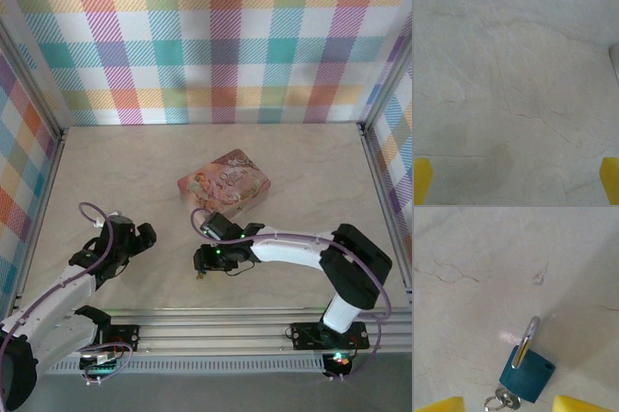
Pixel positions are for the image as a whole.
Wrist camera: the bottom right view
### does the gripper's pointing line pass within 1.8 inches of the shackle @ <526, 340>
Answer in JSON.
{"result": true}

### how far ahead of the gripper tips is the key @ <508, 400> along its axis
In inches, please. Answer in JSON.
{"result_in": 1.3}

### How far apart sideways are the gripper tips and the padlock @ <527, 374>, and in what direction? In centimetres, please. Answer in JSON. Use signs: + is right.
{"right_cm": 1.1}

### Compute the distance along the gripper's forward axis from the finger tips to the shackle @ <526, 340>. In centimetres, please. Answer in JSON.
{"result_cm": 2.6}

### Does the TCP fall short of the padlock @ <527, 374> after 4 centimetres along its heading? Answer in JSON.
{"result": false}

